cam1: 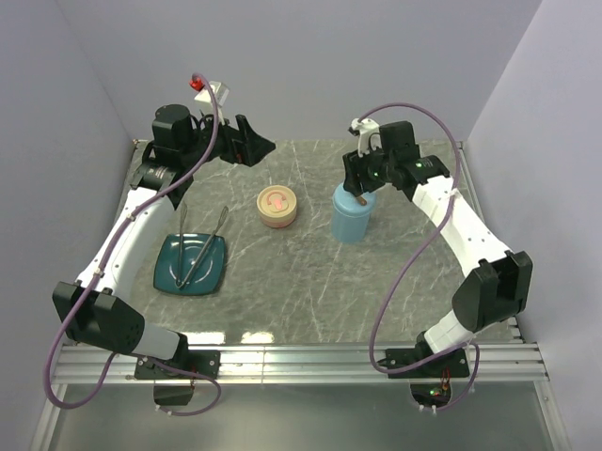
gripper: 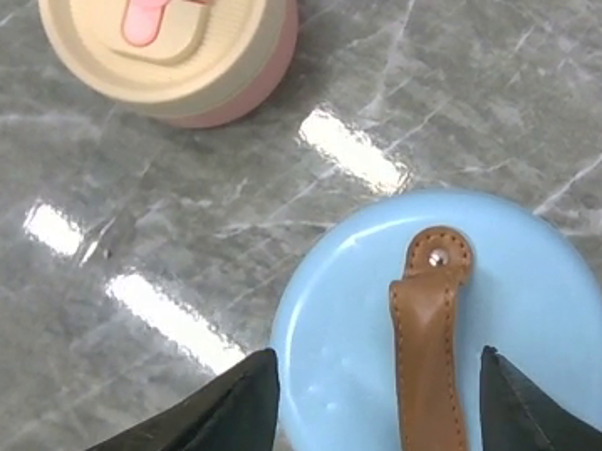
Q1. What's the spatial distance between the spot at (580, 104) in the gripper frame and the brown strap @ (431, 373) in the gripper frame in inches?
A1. roughly 9.0 in

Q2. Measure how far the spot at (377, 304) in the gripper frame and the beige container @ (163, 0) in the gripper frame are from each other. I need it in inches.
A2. roughly 8.1 in

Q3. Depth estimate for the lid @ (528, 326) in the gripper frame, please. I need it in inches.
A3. roughly 7.4 in

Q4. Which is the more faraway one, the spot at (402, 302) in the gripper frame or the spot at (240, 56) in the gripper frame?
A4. the spot at (240, 56) in the gripper frame

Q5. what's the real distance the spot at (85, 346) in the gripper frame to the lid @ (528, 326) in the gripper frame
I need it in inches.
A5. roughly 11.5 in

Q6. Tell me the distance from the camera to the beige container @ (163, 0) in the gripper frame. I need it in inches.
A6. roughly 13.1 in

